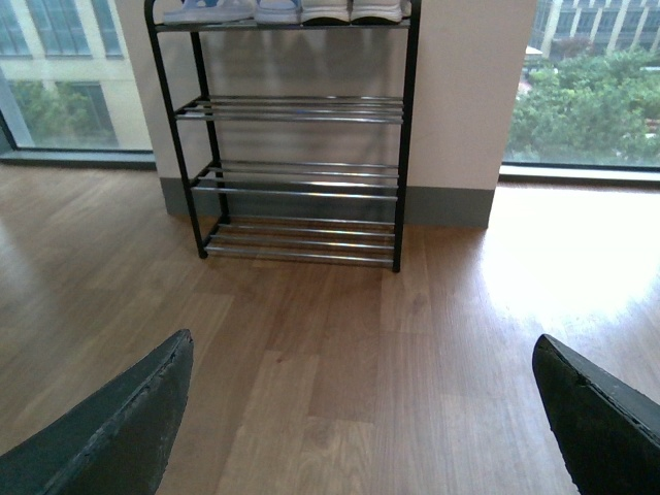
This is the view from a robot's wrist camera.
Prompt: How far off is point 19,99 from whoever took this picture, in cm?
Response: 144.9 centimeters

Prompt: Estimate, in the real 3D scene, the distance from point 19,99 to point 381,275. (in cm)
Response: 144.8 centimeters

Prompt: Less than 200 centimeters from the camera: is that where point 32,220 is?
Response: Yep

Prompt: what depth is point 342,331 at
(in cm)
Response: 82.6 centimeters

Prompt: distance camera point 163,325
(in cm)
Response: 85.3 centimeters

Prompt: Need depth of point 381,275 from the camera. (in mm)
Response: 976 millimeters

